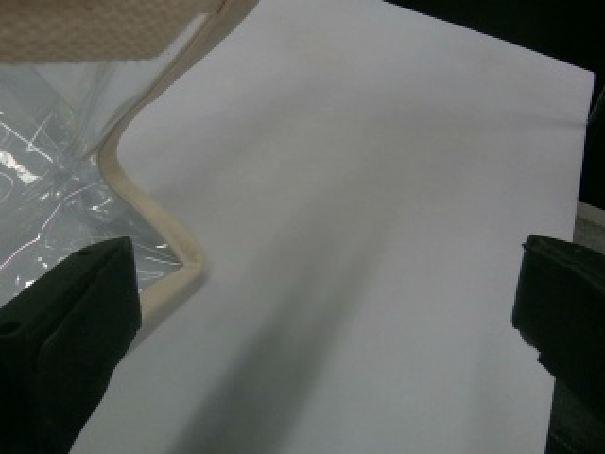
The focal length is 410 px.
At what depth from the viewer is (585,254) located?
82mm

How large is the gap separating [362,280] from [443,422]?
6.9 centimetres

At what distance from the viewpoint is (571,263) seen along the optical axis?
7.8cm

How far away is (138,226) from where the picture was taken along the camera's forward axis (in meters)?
0.192

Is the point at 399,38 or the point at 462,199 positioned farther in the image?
the point at 399,38

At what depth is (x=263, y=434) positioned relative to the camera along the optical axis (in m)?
0.141

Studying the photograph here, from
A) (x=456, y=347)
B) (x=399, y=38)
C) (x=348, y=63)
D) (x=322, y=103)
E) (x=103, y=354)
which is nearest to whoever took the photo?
(x=103, y=354)

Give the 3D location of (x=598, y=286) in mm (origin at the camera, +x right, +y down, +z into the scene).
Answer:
(51, 10, 72)

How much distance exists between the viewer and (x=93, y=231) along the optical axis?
0.187 meters

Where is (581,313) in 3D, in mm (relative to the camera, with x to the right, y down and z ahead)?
(50, 15, 75)

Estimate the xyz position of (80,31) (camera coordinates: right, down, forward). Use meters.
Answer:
(-0.036, -0.032, 0.065)

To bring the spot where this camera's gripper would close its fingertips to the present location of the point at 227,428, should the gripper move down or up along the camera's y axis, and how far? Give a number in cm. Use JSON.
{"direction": "down", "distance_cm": 6.2}

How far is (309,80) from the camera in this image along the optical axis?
1.128ft

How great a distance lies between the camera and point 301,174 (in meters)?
0.251

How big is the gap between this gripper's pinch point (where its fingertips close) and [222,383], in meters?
0.071

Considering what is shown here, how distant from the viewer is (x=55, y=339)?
0.195 feet

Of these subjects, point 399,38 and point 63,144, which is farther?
point 399,38

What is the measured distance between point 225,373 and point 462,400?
0.095 m

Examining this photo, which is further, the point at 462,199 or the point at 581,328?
the point at 462,199

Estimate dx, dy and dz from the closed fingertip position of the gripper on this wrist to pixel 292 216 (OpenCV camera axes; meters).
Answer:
(-0.010, -0.013, 0.109)

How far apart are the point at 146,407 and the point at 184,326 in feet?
0.111

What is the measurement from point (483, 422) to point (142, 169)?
203 millimetres

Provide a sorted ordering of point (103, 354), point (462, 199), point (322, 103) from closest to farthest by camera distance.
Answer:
1. point (103, 354)
2. point (462, 199)
3. point (322, 103)

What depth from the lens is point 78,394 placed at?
6.6 centimetres

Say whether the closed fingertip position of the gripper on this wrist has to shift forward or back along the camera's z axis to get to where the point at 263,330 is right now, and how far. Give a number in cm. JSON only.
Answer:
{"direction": "forward", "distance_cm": 5.6}

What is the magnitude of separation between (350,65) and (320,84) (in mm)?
59

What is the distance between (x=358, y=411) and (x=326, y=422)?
0.014 m
